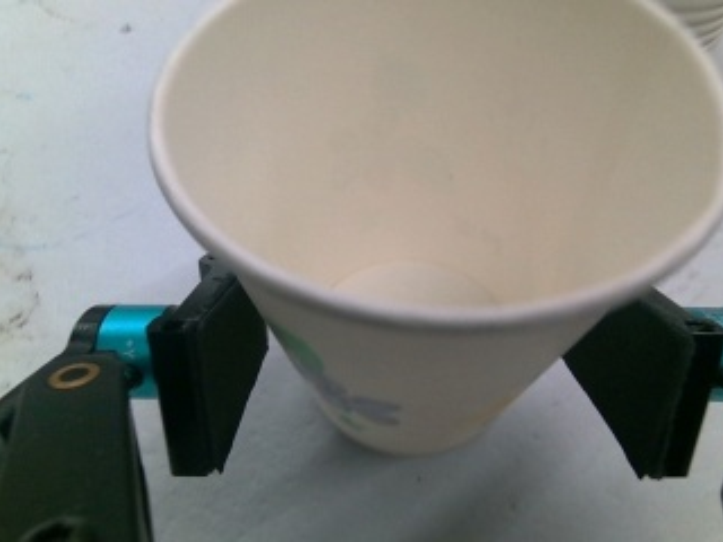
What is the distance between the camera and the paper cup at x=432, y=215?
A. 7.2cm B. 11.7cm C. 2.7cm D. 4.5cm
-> B. 11.7cm
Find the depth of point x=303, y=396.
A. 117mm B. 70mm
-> A. 117mm
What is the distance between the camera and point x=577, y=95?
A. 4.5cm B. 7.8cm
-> B. 7.8cm
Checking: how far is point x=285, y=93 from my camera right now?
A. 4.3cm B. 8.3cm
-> B. 8.3cm
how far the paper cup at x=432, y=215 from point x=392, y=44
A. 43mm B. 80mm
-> A. 43mm
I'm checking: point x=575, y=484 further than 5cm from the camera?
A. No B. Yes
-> B. Yes
